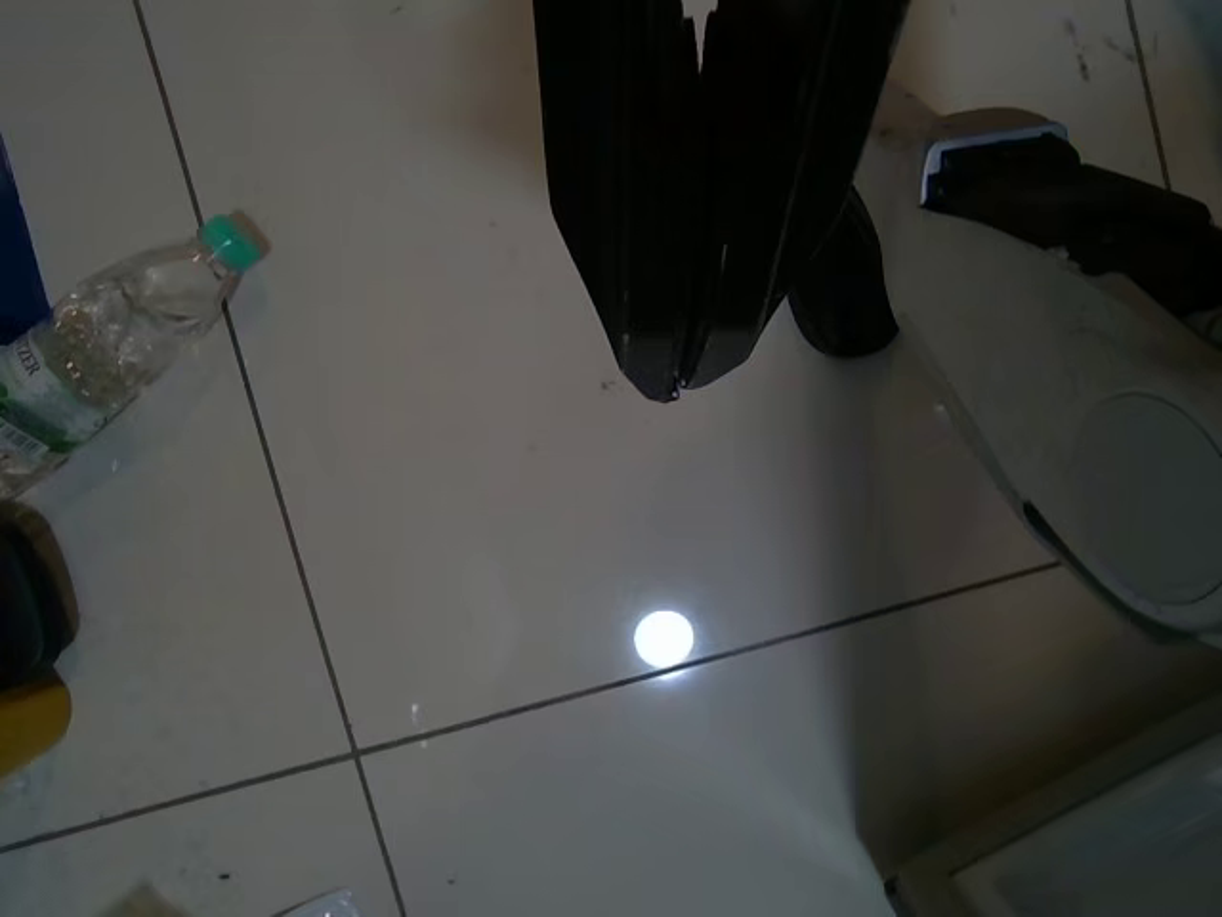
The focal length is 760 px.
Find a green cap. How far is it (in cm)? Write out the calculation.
Position in the image: (239, 247)
Endpoints: (214, 218), (253, 262)
Size in pixels = √((253 − 214)² + (262 − 218)²) = 59 px
True size ≈ 2.9 cm
Depth = focal length × true size / size in pixels = 760 × 2.9 / 59 = 37.4 cm
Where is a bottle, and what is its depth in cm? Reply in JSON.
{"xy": [117, 333], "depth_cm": 38.8}
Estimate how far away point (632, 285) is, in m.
0.08
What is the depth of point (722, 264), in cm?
7.5
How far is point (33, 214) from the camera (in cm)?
41.0
